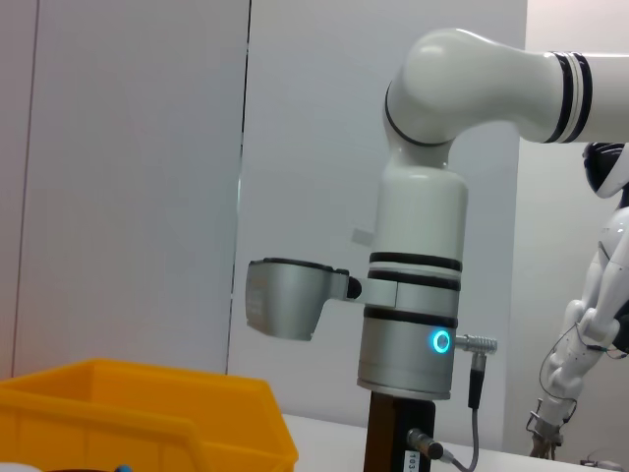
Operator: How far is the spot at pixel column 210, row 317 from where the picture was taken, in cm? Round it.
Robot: 89 centimetres
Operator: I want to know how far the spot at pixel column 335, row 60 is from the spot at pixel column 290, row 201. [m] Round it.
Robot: 0.22 metres
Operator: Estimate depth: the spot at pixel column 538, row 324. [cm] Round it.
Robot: 253 centimetres
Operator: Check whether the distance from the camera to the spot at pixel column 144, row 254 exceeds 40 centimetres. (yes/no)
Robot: Yes
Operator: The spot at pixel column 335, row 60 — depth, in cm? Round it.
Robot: 89 centimetres
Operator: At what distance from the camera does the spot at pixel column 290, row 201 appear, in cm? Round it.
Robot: 90 centimetres
